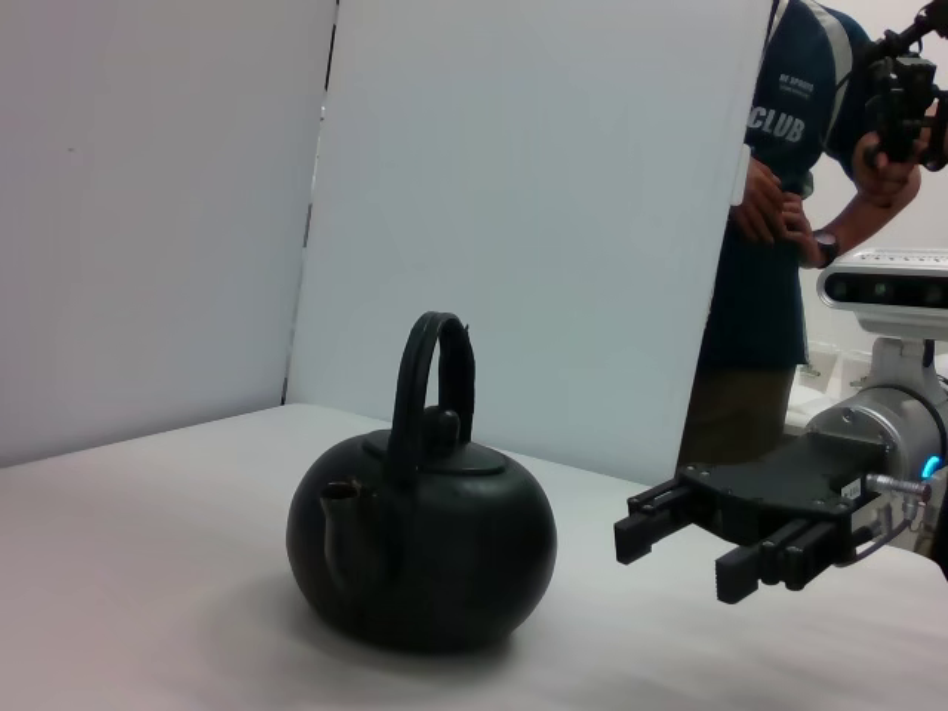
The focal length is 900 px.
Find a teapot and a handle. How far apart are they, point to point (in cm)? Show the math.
Teapot: pixel (422, 532), depth ≈ 39.8 cm
Handle: pixel (436, 326), depth ≈ 42.4 cm
Difference across the image ≈ 9.2 cm
Depth difference = 42.4 - 39.8 = 2.6 cm
Distance = √(difference across the image² + depth difference²) = √(9.2² + 2.6²) = 9.6 cm
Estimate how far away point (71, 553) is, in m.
0.477
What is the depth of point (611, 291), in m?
0.829
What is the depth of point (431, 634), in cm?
40.7
